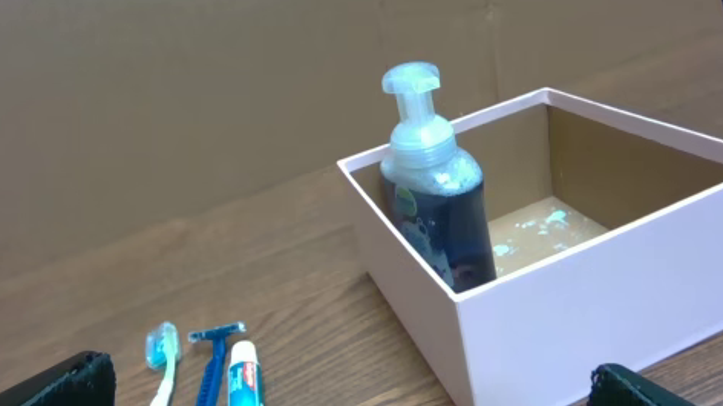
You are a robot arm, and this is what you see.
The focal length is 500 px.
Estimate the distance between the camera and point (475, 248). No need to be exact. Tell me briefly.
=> Roughly 0.31 metres.
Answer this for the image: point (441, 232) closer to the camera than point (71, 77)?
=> yes
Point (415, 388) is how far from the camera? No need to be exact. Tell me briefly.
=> Roughly 0.30 metres from the viewpoint.
